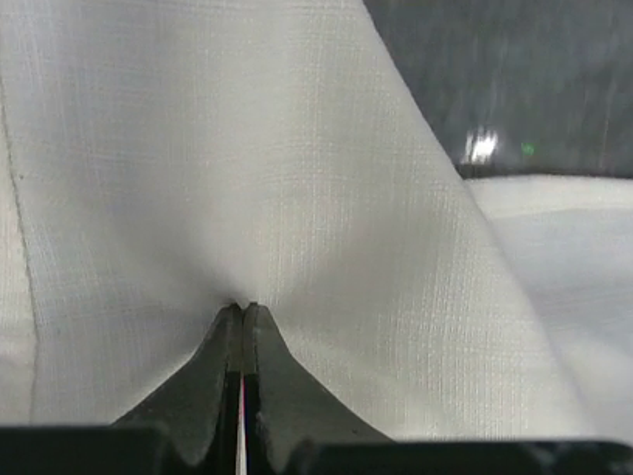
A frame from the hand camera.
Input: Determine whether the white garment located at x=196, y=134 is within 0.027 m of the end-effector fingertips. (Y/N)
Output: N
